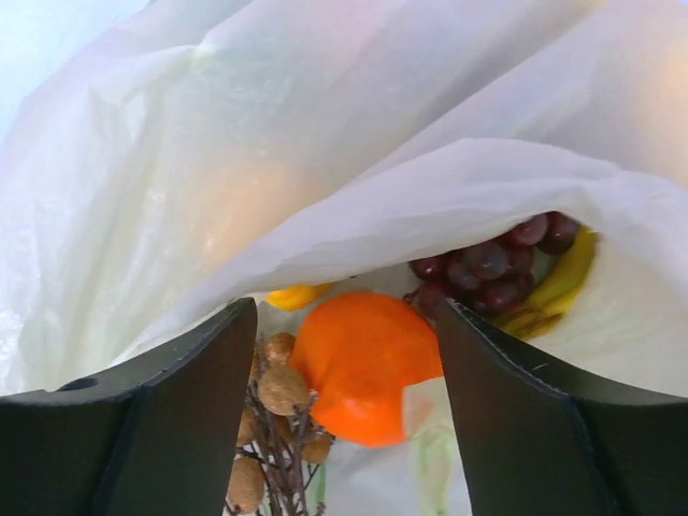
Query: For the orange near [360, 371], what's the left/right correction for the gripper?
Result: right: 0.009 meters
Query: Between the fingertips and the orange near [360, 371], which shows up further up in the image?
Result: the fingertips
